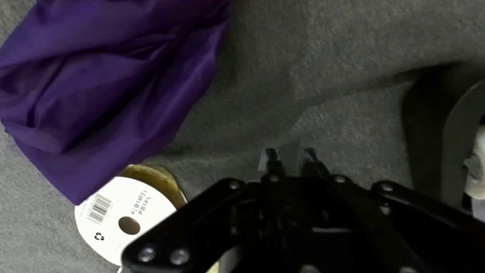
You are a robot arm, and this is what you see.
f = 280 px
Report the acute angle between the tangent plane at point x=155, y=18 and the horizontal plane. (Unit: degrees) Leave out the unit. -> 57
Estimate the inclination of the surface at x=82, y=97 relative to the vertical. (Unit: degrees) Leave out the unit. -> 80
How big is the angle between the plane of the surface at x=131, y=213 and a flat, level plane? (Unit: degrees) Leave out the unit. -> 1
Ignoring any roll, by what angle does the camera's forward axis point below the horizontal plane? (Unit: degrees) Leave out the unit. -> 67
